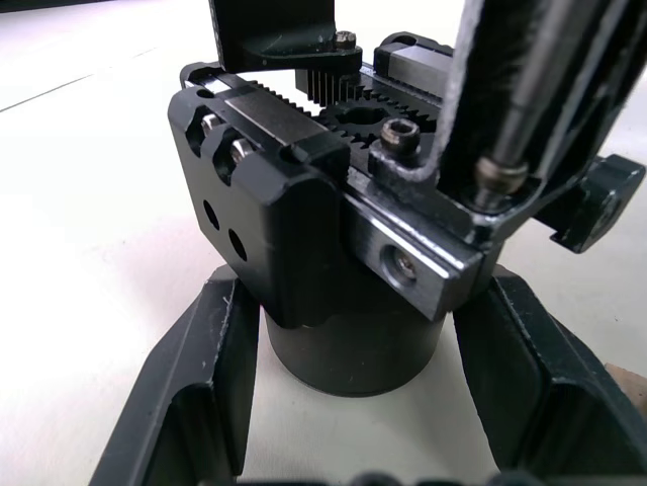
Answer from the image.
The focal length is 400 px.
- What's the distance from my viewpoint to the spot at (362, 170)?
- Close to 61 mm.
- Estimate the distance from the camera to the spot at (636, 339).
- Roughly 102 mm from the viewpoint.
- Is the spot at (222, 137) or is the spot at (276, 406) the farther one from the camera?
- The spot at (276, 406), I'd say.
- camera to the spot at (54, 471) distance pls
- Roughly 83 mm from the viewpoint.
